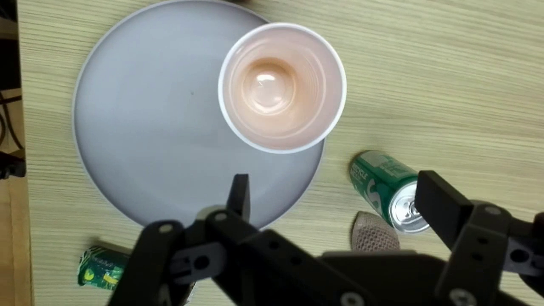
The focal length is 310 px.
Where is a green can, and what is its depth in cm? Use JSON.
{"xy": [378, 182], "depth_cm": 30.2}
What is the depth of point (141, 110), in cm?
32.9
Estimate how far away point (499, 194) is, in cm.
41.4
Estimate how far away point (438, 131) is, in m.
0.378
